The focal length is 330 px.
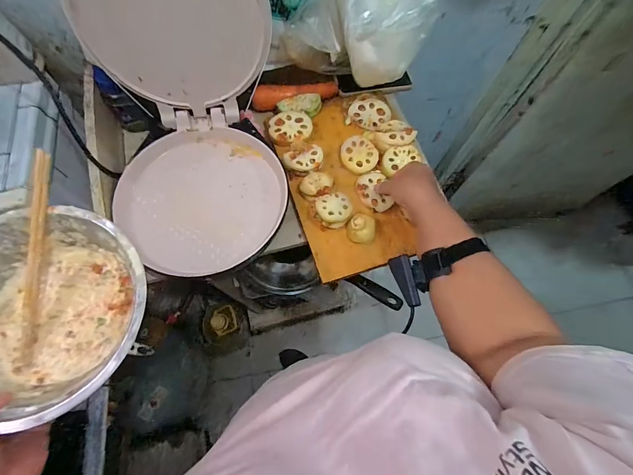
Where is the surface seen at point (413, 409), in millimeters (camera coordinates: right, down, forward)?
(69, 123, 244)

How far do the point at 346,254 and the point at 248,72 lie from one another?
340 millimetres

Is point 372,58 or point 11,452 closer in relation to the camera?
point 11,452

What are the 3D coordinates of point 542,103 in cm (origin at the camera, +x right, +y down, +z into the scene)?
(61.8, -37.0, 89.6)

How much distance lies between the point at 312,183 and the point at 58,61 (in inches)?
21.65

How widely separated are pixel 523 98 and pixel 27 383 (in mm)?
1163

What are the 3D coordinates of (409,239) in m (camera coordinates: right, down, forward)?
(0.153, 0.002, 0.549)

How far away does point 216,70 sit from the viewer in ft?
1.68

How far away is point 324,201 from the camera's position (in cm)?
54.6

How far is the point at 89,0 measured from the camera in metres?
0.41

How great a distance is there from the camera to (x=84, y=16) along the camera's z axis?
0.42 meters

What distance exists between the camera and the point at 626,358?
0.26 m

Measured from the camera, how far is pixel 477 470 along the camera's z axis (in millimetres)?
190

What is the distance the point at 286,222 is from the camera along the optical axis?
1.878 feet

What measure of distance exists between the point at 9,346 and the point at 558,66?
3.796ft

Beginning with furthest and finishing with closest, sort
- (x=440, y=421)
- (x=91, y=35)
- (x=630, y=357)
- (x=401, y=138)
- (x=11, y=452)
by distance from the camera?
(x=401, y=138)
(x=91, y=35)
(x=11, y=452)
(x=630, y=357)
(x=440, y=421)

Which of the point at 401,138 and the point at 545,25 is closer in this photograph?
the point at 401,138

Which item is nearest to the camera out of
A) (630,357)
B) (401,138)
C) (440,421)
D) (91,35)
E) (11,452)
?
(440,421)

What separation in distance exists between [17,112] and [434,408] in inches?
29.40

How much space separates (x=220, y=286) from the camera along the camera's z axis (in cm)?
92.8

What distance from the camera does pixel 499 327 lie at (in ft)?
1.11

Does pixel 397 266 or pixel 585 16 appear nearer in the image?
pixel 397 266

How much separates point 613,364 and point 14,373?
0.54m
